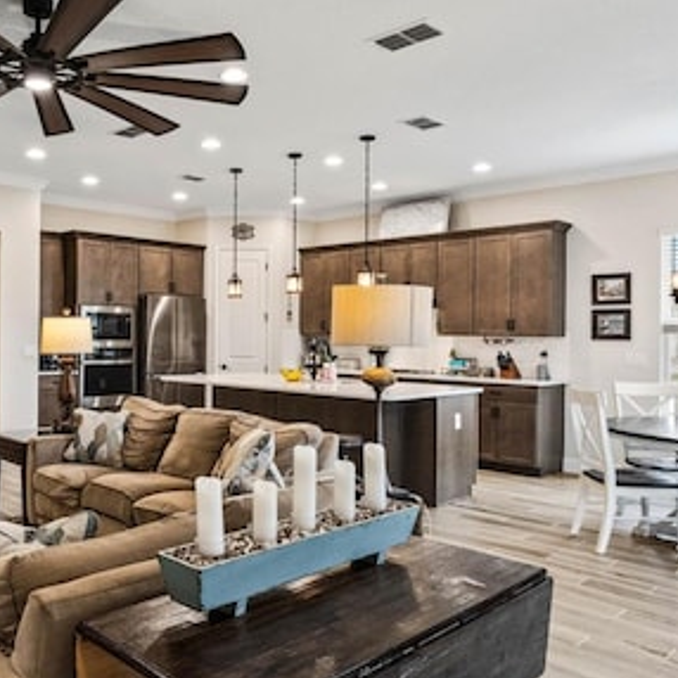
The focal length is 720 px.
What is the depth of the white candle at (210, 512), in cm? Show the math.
Opposite edges: (210, 476), (210, 558)
Physical size ~ 17.8 cm
Size in the image = 558 - 476 = 82 px
Depth = focal length * physical size / size in the image = 720 * 17.8 / 82 = 156.3 cm
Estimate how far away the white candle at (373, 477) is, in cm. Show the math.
Opposite edges: (375, 442), (374, 512)
Physical size ~ 19.4 cm
Size in the image = sqrt((375 - 374)**2 + (512 - 442)**2) = 70 px
Depth = focal length * physical size / size in the image = 720 * 19.4 / 70 = 199.5 cm
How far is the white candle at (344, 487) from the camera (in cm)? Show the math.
Opposite edges: (344, 459), (344, 523)
Physical size ~ 16.9 cm
Size in the image = 523 - 459 = 64 px
Depth = focal length * physical size / size in the image = 720 * 16.9 / 64 = 190.1 cm
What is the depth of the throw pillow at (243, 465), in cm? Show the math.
Opposite edges: (212, 473), (274, 462)
Physical size ~ 30.5 cm
Size in the image = sqrt((274 - 212)**2 + (473 - 462)**2) = 63 px
Depth = focal length * physical size / size in the image = 720 * 30.5 / 63 = 348.6 cm
